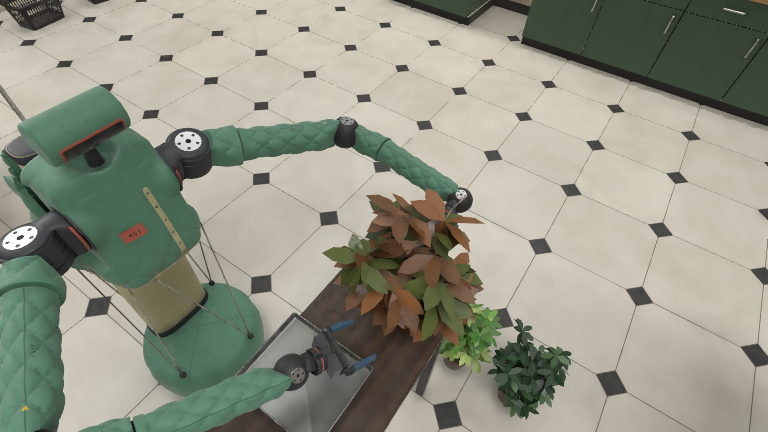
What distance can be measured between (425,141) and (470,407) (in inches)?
76.00

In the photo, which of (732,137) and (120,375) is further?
(732,137)

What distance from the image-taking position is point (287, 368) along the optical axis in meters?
1.003

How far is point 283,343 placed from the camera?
4.055 ft

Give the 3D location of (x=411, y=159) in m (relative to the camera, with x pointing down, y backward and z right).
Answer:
(-0.199, -1.476, 0.097)

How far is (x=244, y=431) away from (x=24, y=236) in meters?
0.735

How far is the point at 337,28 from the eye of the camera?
4324mm

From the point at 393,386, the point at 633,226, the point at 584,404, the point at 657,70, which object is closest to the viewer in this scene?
the point at 393,386

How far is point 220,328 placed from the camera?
6.416 ft

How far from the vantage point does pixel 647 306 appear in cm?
236.8

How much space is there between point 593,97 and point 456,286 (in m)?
3.414

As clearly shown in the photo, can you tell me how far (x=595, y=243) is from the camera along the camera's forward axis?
264.4 centimetres

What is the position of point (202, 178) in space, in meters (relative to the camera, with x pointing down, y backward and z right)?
(-0.257, -2.874, -1.246)

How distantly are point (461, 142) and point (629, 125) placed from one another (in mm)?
1455

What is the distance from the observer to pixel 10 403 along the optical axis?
0.788 meters

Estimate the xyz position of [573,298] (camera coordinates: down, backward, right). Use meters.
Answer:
(0.469, -2.382, 1.078)

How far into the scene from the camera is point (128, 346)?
2105 millimetres

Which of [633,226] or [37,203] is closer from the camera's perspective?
[37,203]

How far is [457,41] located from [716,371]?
11.328ft

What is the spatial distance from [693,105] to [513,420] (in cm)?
333.7

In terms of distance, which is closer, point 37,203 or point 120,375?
point 37,203

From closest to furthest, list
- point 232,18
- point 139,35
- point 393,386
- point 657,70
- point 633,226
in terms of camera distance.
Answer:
point 393,386 < point 633,226 < point 657,70 < point 139,35 < point 232,18

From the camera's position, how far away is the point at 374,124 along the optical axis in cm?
332.9
